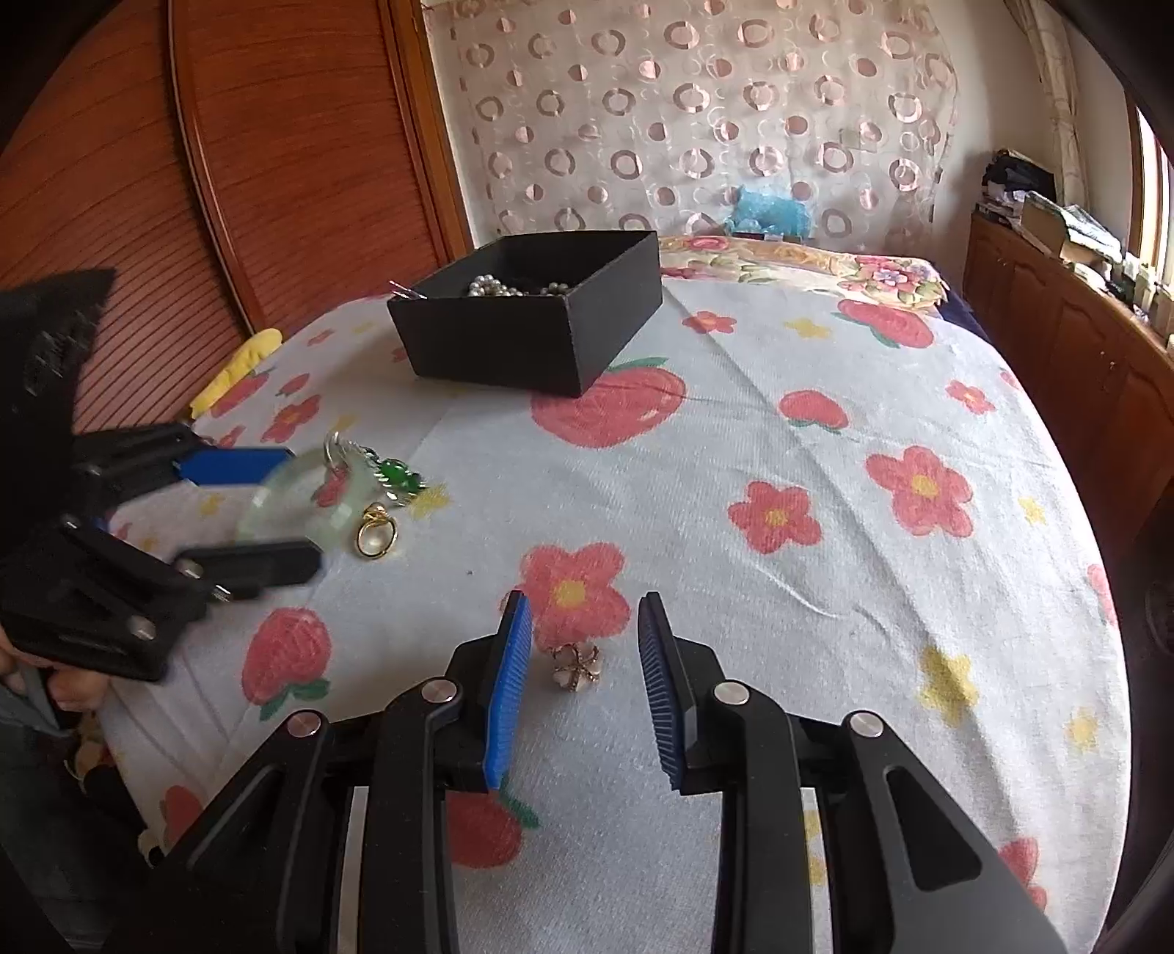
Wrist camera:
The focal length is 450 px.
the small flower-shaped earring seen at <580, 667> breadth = 1.3 cm.
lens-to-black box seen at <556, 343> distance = 20.6 cm.
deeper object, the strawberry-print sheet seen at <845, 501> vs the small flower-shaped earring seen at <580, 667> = The strawberry-print sheet.
